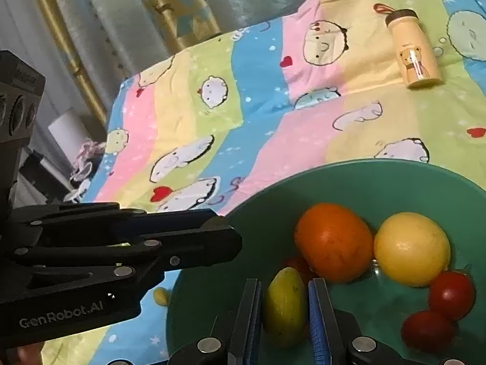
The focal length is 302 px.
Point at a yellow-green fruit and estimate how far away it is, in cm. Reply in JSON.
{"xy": [284, 308], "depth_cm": 11.0}
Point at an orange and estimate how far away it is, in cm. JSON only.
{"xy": [332, 242], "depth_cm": 20.4}
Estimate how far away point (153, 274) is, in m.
0.111
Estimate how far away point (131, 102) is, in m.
0.730
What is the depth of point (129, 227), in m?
0.149
